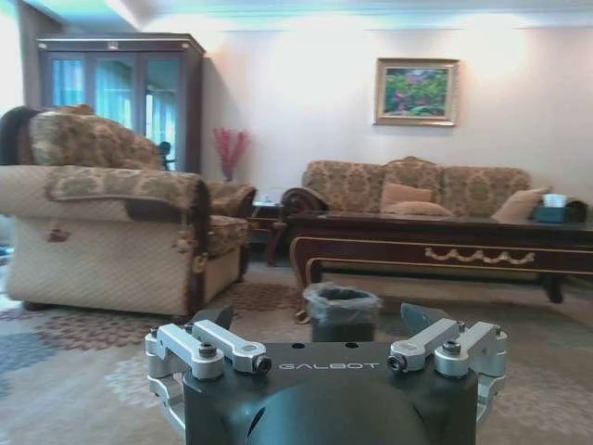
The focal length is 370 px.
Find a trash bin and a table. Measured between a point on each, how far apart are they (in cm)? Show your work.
Trash bin: pixel (341, 312), depth ≈ 113.4 cm
Table: pixel (445, 249), depth ≈ 162.2 cm
Gap across the image ≈ 54.8 cm
Depth gap = 162.2 - 113.4 = 48.8 cm
Straight-line distance = sqrt(gap across the image^2 + depth gap^2) = sqrt(54.8^2 + 48.8^2) = 73.4 cm
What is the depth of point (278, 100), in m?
3.782
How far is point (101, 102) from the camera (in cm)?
361.0
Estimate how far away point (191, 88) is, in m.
3.586
